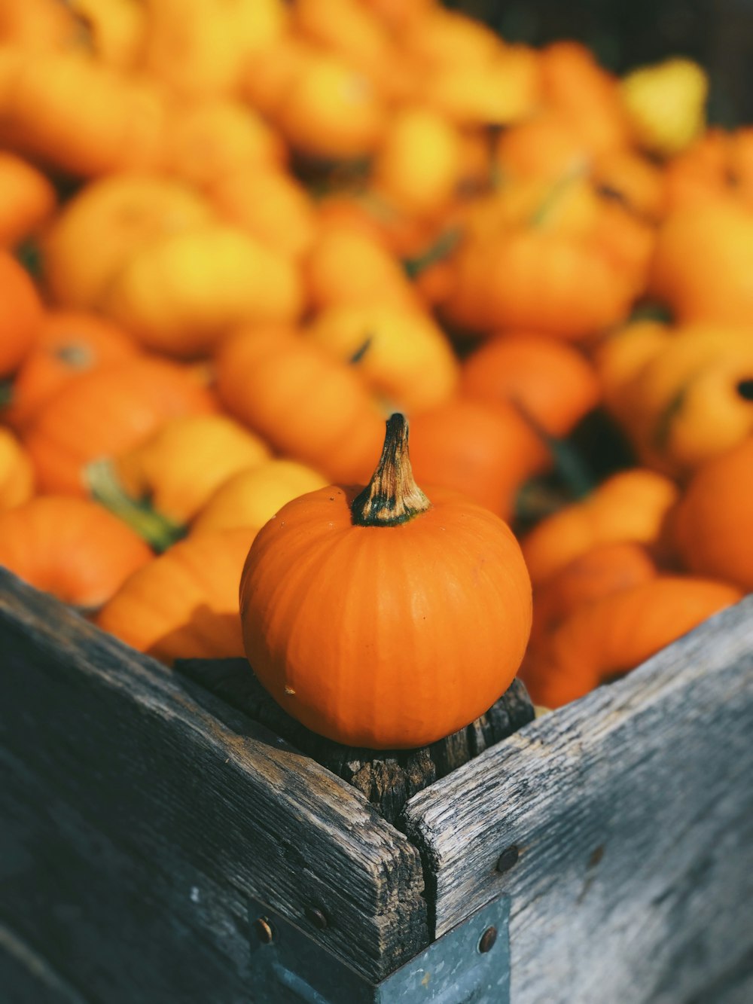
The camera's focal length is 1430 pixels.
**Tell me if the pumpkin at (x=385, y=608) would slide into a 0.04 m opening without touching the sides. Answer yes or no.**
no

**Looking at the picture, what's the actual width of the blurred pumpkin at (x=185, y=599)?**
0.069 m

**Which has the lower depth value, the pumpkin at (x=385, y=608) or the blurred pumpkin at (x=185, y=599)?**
the pumpkin

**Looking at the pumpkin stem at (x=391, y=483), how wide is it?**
0.020 m

